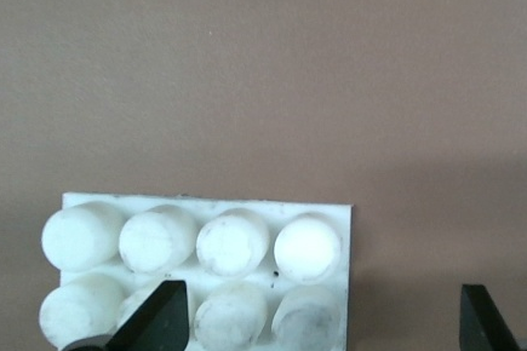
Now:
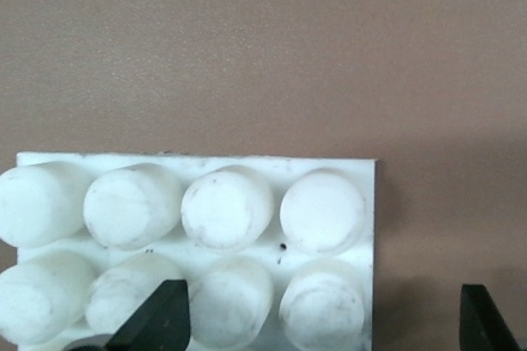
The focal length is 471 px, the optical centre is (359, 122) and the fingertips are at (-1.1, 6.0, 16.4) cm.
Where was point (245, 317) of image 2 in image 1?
[244, 331]
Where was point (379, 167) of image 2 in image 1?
[355, 212]
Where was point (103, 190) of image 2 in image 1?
[135, 228]
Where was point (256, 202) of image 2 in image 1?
[255, 240]
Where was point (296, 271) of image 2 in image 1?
[285, 295]
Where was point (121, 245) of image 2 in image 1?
[148, 272]
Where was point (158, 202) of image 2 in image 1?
[178, 239]
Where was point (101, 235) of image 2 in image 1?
[132, 264]
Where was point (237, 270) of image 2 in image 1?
[239, 293]
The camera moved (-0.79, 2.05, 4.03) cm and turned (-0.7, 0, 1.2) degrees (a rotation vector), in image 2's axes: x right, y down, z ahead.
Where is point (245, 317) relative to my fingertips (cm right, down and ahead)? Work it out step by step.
Match in image 1: (244, 331)
Lens distortion: small
With the camera's turn undone = (244, 331) rotated by (0.7, 0, -1.2) degrees = (249, 326)
Disparity in y = 326 - 317 = 9 px, too small to triangulate
Depth by eye ≈ 14.9 cm
Right of the camera = (x - centre x) · depth / focal length = (245 - 359) · 14.9 / 471 = -3.6 cm
Down from the camera = (y - centre y) · depth / focal length = (317 - 122) · 14.9 / 471 = 6.2 cm
Offset = (right, down, depth) - fingertips = (-3.6, 6.2, 14.9) - (-1.1, 6.0, 16.4) = (-2.5, 0.2, -1.5) cm
Between the fingers? maybe
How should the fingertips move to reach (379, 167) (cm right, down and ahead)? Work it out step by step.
Match in image 1: (355, 212)
Lens distortion: small
With the camera's turn undone = (355, 212) rotated by (0.7, 0, -1.2) degrees = (357, 206)
Disparity in y = 206 - 167 = 39 px
Pixels from centre = 206 - 122 = 84 px
Depth = (focal length · move down - pixels from centre · move ahead) / disparity = (471 · 2.05 - 84 · 4.03) / 39 = (965.55 - 338.52) / 39 = 627.03 / 39 = 16.1 cm
Right of the camera = (x - centre x) · depth / focal length = (379 - 359) · 16.1 / 471 = 0.7 cm
Down from the camera = (y - centre y) · depth / focal length = (167 - 122) · 16.1 / 471 = 1.5 cm
Offset = (right, down, depth) - fingertips = (0.7, 1.5, 16.1) - (-1.1, 6.0, 16.4) = (1.8, -4.5, -0.3) cm
Between the fingers? no
